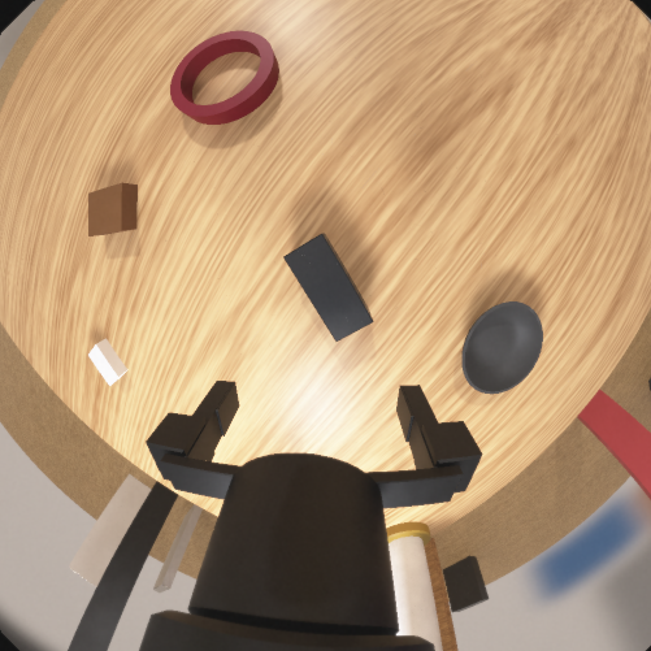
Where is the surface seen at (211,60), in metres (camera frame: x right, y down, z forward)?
(-0.113, -0.258, 0.166)

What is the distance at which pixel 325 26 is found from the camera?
0.154m

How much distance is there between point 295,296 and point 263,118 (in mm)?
166

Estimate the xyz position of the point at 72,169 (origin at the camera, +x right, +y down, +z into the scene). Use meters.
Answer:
(-0.313, -0.194, 0.201)

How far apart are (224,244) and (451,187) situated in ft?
0.677

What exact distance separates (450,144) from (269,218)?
0.566 feet

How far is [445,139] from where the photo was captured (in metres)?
0.189

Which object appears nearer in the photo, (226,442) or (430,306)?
(430,306)

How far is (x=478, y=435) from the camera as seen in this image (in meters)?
0.285

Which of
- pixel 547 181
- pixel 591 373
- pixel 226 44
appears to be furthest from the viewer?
pixel 591 373

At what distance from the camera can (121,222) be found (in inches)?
7.92

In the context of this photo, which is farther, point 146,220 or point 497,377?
point 497,377

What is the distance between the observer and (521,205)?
0.659 ft

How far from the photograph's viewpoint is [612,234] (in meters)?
0.193

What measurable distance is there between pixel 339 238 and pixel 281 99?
0.141 meters

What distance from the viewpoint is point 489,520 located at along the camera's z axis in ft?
5.320

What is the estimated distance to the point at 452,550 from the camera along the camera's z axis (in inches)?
70.55
